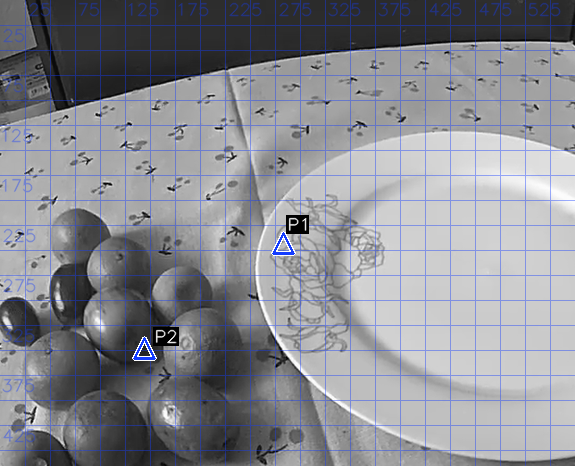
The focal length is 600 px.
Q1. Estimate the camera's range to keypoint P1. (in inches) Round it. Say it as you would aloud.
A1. Eleven inches

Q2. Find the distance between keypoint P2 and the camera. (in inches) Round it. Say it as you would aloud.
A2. Nine inches

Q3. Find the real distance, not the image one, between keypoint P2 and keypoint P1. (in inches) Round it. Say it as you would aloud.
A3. Three inches

